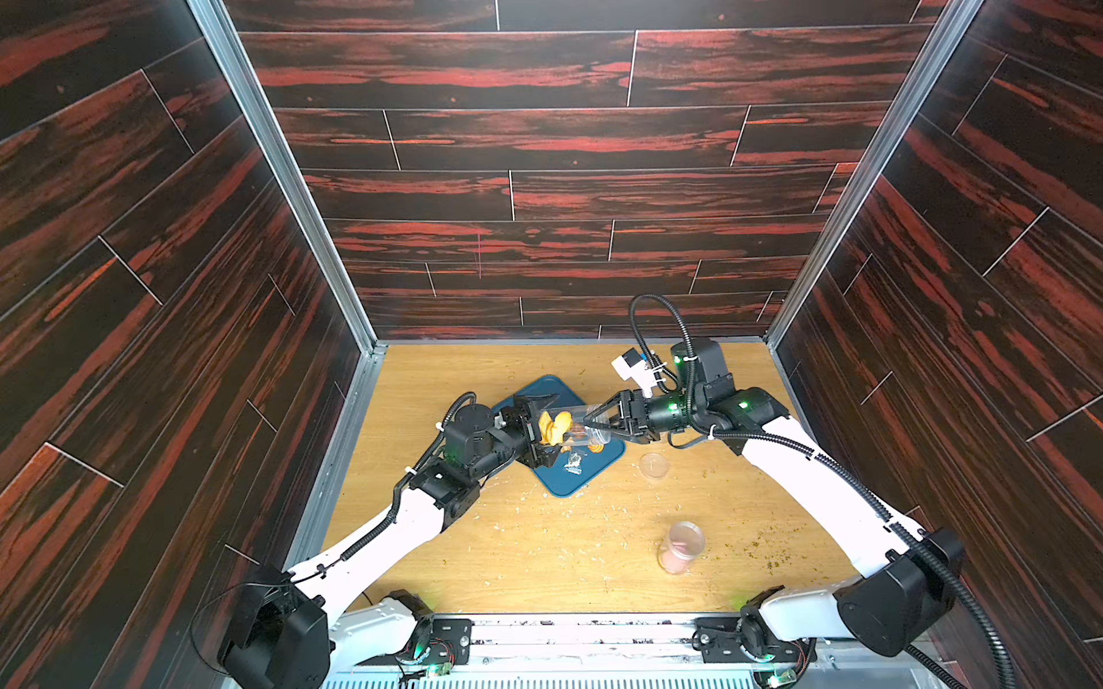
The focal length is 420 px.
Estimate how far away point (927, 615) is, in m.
0.425
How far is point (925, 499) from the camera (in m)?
0.749
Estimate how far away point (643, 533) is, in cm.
88.3
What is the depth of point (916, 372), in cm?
76.3
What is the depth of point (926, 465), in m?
0.747
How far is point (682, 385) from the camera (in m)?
0.605
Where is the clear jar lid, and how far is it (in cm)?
(654, 465), 97.3 cm
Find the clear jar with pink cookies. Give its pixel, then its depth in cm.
(685, 541), 82.5 cm
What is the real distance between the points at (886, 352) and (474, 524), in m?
0.904
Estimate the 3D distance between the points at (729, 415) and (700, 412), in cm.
4.9
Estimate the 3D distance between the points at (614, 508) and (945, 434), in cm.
59.4
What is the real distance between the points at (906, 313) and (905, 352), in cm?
7.3
